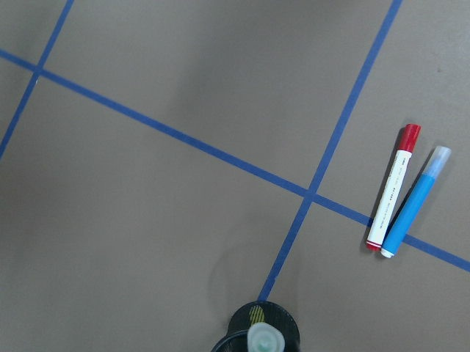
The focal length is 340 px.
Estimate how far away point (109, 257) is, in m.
0.429
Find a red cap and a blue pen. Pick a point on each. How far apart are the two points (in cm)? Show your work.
Red cap: pixel (412, 130), depth: about 36.9 cm
Blue pen: pixel (441, 154), depth: about 36.5 cm
Offset across the image: about 4.0 cm
Depth offset = 36.9 - 36.5 = 0.4 cm
Total distance = sqrt(offset across the image^2 + depth offset^2) = sqrt(4.0^2 + 0.4^2) = 4.0 cm
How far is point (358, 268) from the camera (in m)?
0.380
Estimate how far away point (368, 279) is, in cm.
37.7
